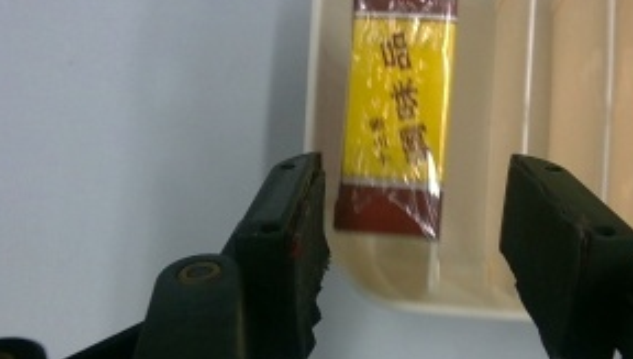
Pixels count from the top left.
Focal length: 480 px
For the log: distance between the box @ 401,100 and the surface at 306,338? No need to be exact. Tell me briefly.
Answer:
Roughly 68 millimetres.
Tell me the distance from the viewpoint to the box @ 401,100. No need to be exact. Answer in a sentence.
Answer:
That's 124 millimetres.
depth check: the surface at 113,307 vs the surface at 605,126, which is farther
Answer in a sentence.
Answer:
The surface at 113,307 lies farther out.
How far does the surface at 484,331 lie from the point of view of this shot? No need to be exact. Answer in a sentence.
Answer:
Its depth is about 219 millimetres.
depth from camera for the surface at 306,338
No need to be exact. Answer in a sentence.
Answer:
It's about 83 millimetres away.
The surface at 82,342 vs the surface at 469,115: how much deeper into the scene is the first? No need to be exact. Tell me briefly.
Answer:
Approximately 50 millimetres.
